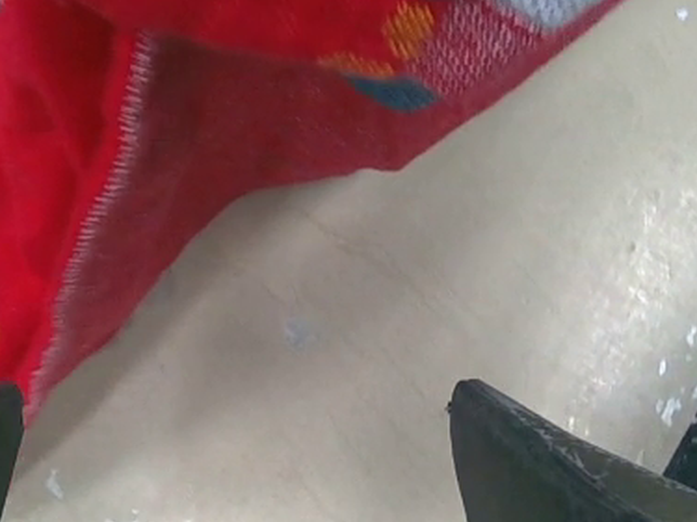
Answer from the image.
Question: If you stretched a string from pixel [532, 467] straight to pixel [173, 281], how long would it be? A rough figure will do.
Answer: Roughly 262 mm

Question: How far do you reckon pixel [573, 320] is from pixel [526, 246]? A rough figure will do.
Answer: Roughly 42 mm

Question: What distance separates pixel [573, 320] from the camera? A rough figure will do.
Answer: Roughly 358 mm

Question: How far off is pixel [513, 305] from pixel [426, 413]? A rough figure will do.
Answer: Roughly 67 mm

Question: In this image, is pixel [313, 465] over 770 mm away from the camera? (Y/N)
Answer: N

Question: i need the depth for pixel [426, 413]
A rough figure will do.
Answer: Roughly 345 mm

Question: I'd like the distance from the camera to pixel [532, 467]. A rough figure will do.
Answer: Roughly 108 mm

